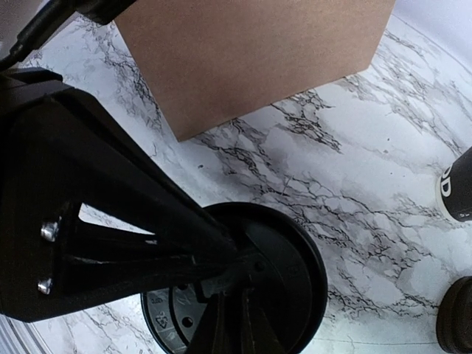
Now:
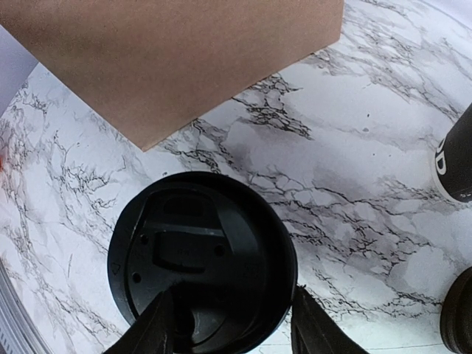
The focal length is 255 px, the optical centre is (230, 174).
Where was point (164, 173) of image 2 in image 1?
[200, 166]
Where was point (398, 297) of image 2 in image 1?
[404, 298]
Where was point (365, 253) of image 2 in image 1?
[380, 257]
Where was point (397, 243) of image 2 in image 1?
[406, 251]
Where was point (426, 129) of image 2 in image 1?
[433, 158]
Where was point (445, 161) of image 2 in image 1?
[451, 186]
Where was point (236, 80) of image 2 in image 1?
[279, 88]
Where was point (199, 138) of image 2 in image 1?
[238, 137]
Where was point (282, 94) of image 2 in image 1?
[317, 108]
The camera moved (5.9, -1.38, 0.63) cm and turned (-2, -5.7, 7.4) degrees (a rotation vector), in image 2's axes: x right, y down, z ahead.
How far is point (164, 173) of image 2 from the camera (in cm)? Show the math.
In image 1: (200, 166)
Lens distortion: small
Corrected for the turn = (200, 166) rotated by (2, 5.7, -7.4) degrees = (224, 159)
Disparity in x = 224 - 164 = 60 px
Pixels from centre = 224 - 230 = -6 px
Depth = (focal length × move right - pixels from centre × move ahead) / disparity = (255 × 5.9 - (-6) × 0.63) / 60 = (1504.5 - (-3.78)) / 60 = 1508.28 / 60 = 25.1 cm
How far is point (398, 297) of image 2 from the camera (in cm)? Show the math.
In image 1: (404, 298)
Lens distortion: too large to triangulate
Estimated depth ≈ 16.6 cm
